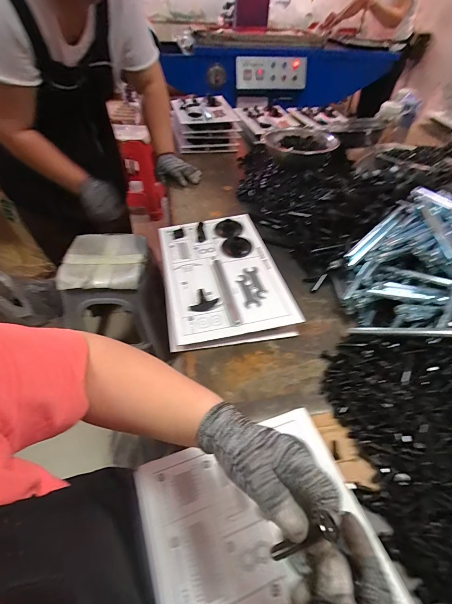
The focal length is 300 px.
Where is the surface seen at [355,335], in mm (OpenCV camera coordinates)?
(231, 60, 534)

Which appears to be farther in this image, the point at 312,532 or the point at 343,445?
the point at 343,445

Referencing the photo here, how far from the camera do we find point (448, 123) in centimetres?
149.8

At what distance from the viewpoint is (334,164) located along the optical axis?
96.7 cm

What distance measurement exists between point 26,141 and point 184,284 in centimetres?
63.3

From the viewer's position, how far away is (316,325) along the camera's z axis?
571 mm

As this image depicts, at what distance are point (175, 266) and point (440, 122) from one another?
5.610ft

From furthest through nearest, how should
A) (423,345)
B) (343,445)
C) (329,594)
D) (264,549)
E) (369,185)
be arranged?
(369,185)
(423,345)
(343,445)
(264,549)
(329,594)

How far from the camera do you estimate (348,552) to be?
22.3cm

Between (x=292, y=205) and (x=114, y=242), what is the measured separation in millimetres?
747

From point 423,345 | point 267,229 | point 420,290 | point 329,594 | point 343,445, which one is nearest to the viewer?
point 329,594

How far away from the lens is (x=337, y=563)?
20.6cm

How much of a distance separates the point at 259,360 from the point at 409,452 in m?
0.238

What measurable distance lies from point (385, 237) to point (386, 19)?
89.71 inches

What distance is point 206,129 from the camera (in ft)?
3.751

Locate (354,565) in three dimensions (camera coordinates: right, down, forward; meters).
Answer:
(0.093, 0.190, 0.216)

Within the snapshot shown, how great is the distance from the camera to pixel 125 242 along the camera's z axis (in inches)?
48.24

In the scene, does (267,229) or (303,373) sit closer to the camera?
(303,373)

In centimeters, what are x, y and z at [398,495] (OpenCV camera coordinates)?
(21.1, 23.5, 36.6)

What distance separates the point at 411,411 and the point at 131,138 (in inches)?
84.49

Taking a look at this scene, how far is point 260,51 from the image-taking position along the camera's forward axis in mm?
1902

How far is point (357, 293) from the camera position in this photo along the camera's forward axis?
1.858 feet
